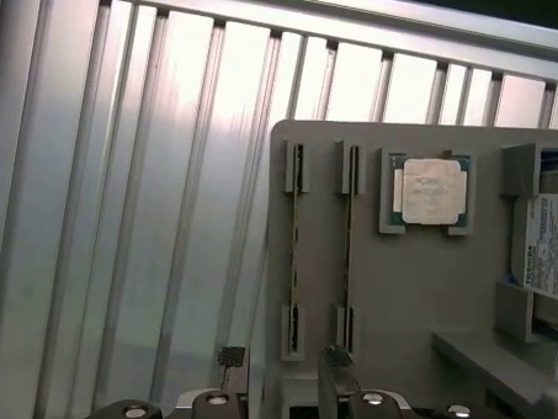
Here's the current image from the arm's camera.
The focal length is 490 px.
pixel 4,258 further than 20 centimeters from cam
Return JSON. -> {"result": true}
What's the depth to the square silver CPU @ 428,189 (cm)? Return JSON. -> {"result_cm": 32.6}
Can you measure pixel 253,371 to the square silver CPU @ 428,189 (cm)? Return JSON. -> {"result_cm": 17.4}
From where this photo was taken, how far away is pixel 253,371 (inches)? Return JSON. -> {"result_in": 13.4}
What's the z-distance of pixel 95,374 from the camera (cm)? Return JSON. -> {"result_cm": 33.3}
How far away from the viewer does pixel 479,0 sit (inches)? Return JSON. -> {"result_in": 47.2}
